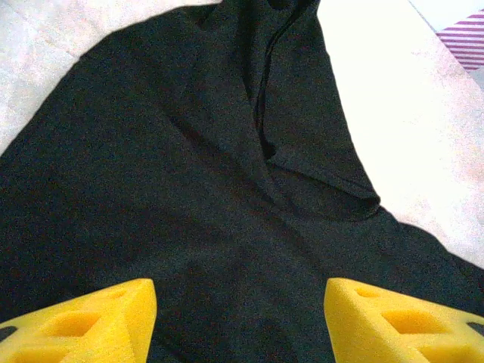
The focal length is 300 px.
The left/right displacement of the black cloth near (189, 151) relative to the tool tip is 2.9 cm to the left.
The black cloth near (189, 151) lies ahead of the gripper tips, along the gripper axis, by 10.1 cm.
